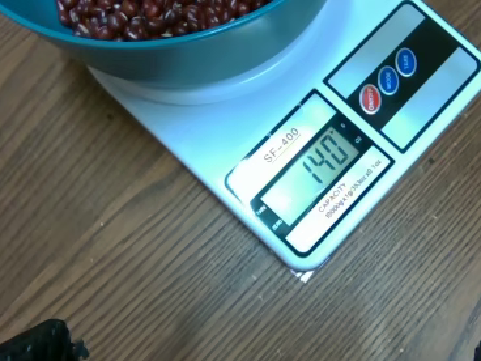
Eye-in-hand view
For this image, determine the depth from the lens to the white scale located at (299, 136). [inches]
I'd say 8.4 in.

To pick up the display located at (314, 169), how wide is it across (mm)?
Looks like 21 mm.

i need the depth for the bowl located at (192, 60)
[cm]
Somewhere near 15.6 cm.

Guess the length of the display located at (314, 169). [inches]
Best guess, 2.0 in.

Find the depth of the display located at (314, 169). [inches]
8.3 in from the camera.

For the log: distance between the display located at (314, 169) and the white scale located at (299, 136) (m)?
It comes to 0.018 m.

